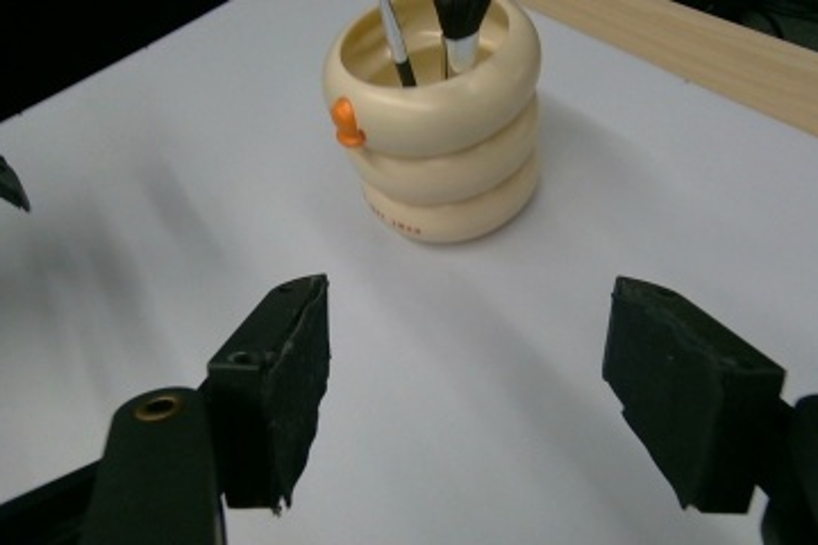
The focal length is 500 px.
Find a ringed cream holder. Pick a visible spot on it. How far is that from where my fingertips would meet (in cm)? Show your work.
Where the fingertips would meet: pixel (458, 301), depth ≈ 11.2 cm
Ringed cream holder: pixel (439, 137), depth ≈ 20.9 cm
Forward = object depth − fingertip depth = 20.9 − 11.2 = 9.7 cm
Right of the fingertips ≈ 0.0 cm
Down from the fingertips ≈ -6.4 cm
Distance = √(forward² + right² + down²) = √(9.7² + 0.0² + (-6.4)²) = 11.6 cm
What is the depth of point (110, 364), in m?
0.285
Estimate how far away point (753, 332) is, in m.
0.217
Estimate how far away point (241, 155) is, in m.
0.362
